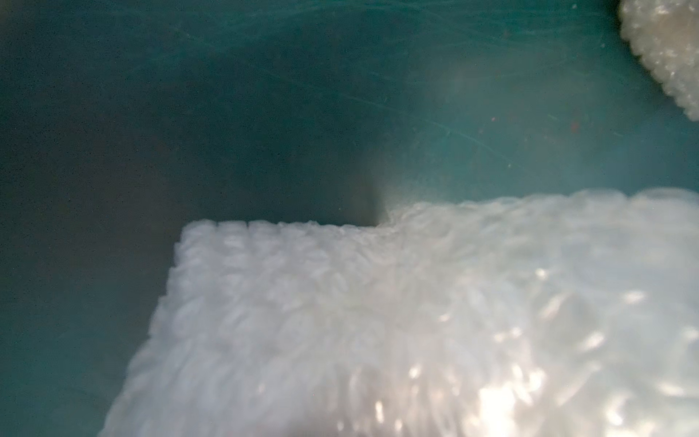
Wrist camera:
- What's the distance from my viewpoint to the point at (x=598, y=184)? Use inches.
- 5.6in
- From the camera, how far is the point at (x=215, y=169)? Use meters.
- 0.099m
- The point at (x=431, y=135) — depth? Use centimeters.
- 11.4cm
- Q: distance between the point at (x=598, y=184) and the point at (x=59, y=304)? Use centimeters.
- 27.5cm
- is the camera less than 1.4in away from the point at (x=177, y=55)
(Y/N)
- N
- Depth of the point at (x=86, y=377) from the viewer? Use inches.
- 4.5in
